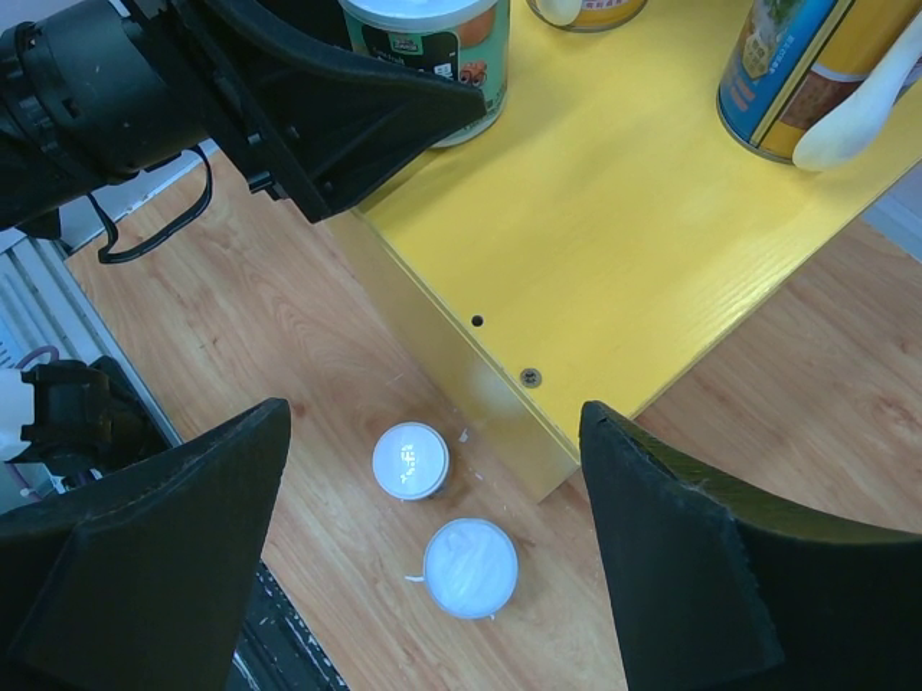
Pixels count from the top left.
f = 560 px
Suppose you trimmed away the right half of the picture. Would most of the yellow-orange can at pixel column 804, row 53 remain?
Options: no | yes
no
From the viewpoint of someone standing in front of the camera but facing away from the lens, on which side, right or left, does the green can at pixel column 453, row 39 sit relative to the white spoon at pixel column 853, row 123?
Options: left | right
left
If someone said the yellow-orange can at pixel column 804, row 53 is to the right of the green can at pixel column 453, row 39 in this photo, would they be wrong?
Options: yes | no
no
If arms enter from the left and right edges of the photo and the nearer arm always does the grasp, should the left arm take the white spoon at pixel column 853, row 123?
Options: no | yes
no
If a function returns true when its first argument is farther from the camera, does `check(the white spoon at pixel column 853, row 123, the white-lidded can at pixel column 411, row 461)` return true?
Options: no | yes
no
